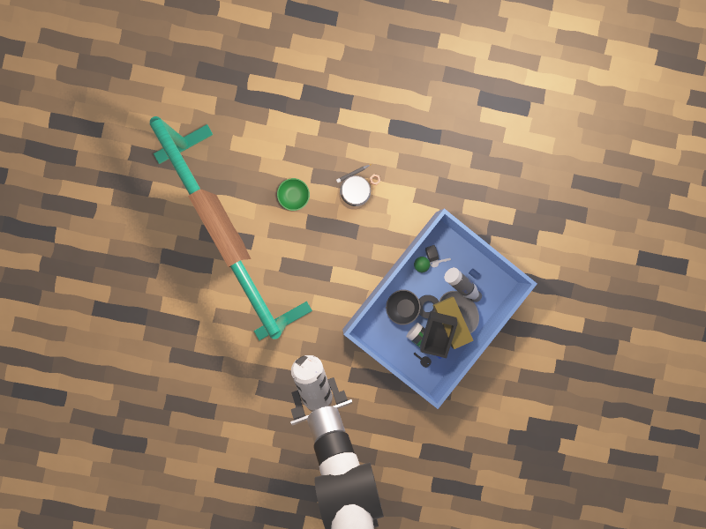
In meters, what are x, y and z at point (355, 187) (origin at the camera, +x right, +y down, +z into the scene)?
(0.005, -0.189, 1.540)

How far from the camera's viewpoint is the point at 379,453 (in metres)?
1.681

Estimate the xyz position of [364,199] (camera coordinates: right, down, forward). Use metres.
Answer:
(0.029, -0.159, 1.541)

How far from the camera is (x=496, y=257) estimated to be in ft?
5.197

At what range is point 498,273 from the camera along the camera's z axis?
1685 mm

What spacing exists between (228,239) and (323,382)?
37.5cm

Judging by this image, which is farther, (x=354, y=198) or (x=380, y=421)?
(x=380, y=421)

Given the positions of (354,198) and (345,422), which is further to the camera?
(345,422)

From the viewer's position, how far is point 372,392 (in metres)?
1.678

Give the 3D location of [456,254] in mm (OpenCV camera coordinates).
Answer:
(277, -27, 1680)

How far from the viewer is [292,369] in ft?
4.186

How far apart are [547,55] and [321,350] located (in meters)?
0.995

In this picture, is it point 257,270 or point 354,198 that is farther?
point 257,270

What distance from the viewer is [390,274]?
1.578 metres

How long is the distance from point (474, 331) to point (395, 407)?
0.965 ft

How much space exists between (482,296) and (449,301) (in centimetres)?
16.1

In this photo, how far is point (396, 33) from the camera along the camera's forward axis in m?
1.669

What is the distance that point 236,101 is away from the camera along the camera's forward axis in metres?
1.654

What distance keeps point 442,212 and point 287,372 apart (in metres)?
0.584

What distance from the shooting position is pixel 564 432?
1.701 metres

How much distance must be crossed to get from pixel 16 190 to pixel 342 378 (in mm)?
983
